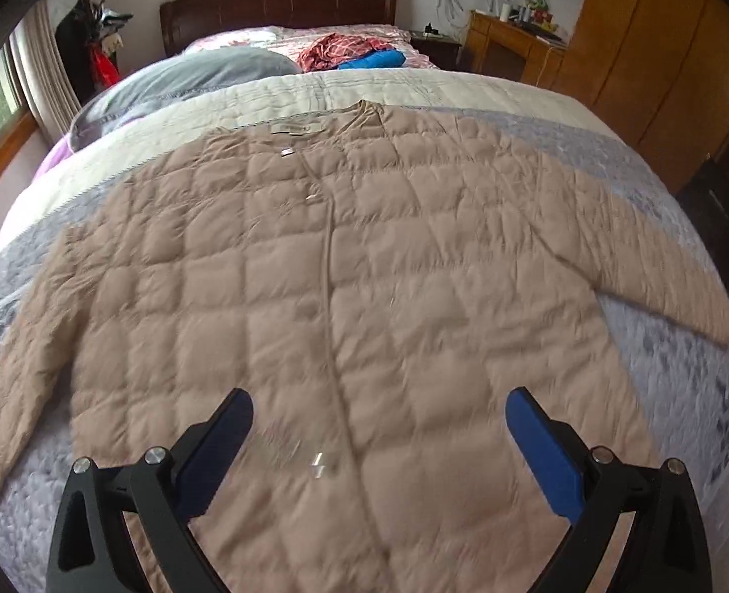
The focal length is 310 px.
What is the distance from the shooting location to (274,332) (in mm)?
190

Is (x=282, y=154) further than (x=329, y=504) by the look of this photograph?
Yes

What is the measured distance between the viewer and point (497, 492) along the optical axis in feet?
0.466

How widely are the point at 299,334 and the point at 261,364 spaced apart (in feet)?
0.102

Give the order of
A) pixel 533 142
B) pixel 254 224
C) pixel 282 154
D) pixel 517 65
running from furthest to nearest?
pixel 517 65 > pixel 533 142 > pixel 282 154 > pixel 254 224

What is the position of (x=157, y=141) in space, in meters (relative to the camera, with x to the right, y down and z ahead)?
(-0.320, -0.240, 0.350)

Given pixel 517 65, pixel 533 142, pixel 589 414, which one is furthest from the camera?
pixel 517 65

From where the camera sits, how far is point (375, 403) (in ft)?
0.556

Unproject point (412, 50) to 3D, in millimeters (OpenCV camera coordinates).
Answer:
(265, -1498, 1415)

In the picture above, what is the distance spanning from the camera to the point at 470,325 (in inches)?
7.66

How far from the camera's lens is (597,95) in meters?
1.050

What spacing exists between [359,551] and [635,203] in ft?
1.705

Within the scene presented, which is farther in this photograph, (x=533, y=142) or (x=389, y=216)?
(x=533, y=142)

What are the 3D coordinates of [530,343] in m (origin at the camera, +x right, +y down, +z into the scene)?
(0.113, 0.032, 0.188)

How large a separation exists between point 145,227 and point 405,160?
10.23 inches

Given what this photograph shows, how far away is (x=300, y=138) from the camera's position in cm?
29.6

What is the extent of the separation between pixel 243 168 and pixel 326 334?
19.5 cm

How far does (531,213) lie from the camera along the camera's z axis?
251 millimetres

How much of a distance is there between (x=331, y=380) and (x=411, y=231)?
128mm

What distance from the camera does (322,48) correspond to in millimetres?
1114

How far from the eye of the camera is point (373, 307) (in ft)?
0.657

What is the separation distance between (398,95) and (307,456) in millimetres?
466

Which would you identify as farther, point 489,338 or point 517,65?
point 517,65
